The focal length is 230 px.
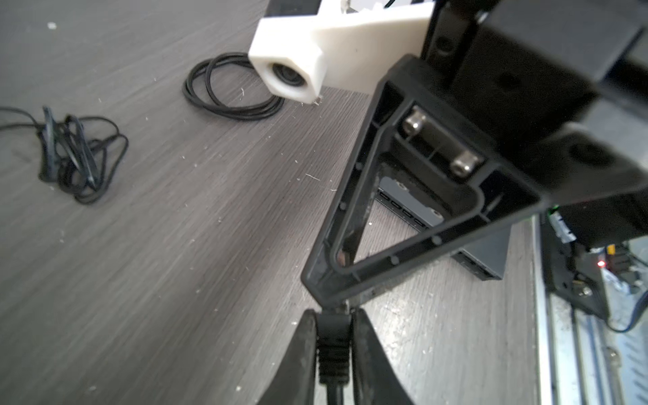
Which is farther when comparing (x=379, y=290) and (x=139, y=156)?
(x=139, y=156)

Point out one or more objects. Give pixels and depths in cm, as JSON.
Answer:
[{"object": "plug", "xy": [333, 350], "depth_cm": 8.1}]

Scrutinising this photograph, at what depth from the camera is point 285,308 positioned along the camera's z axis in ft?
0.595

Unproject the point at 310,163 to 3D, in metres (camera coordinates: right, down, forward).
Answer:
(-0.023, -0.032, 0.254)

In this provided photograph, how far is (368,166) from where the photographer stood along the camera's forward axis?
0.276ft

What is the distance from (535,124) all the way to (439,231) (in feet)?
0.130

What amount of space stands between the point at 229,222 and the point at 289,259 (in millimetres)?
62

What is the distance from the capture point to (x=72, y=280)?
0.157 m

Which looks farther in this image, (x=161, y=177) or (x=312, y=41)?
(x=161, y=177)

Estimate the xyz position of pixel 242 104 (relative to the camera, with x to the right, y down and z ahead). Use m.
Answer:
(-0.105, -0.099, 0.268)

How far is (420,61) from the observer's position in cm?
8.4

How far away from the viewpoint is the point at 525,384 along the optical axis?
20.1 cm

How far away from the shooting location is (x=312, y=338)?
0.248ft

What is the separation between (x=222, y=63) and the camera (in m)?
0.283

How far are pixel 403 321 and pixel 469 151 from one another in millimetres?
174

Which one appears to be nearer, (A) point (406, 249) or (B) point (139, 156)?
(A) point (406, 249)

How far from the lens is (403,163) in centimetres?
9.3
